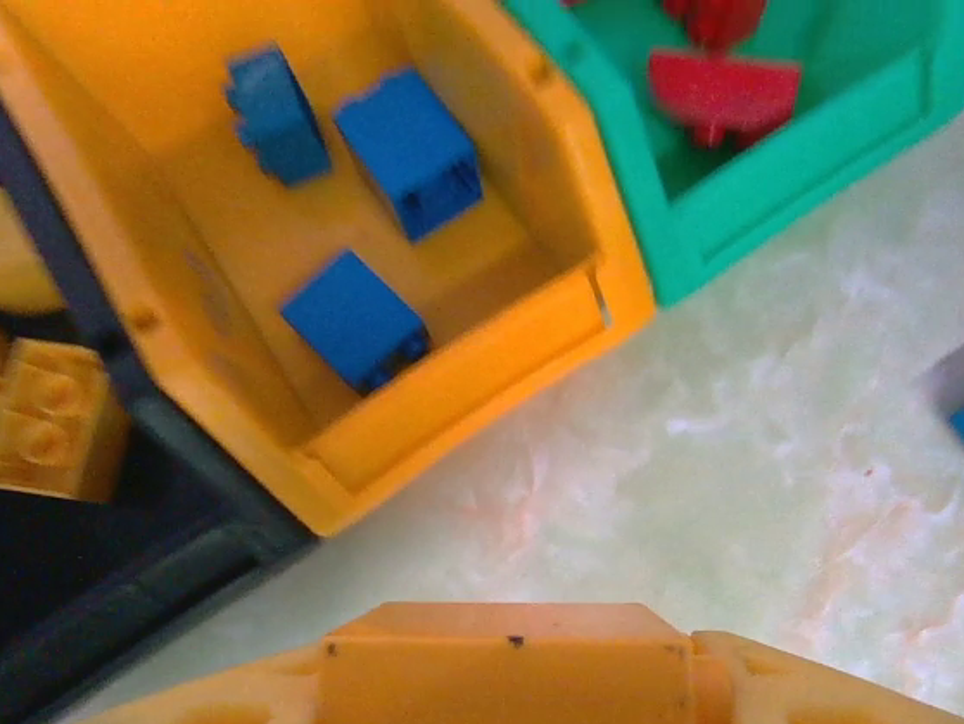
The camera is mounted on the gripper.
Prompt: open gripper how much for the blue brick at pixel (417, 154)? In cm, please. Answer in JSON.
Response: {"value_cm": 3.2}

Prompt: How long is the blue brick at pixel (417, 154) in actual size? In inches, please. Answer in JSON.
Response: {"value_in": 1.9}

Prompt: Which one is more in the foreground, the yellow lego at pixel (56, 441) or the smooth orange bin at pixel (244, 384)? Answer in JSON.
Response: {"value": "smooth orange bin"}

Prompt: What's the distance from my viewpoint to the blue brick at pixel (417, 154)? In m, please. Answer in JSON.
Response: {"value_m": 0.214}

